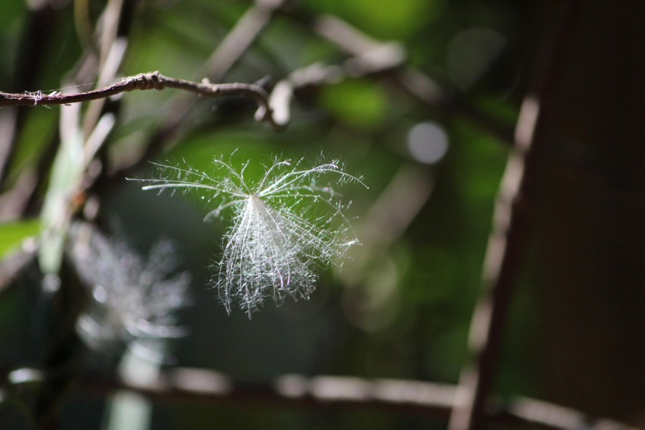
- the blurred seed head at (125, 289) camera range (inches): 6.0
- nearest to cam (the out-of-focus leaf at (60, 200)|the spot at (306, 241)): spot at (306, 241)
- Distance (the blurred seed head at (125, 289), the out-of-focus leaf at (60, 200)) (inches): 0.8
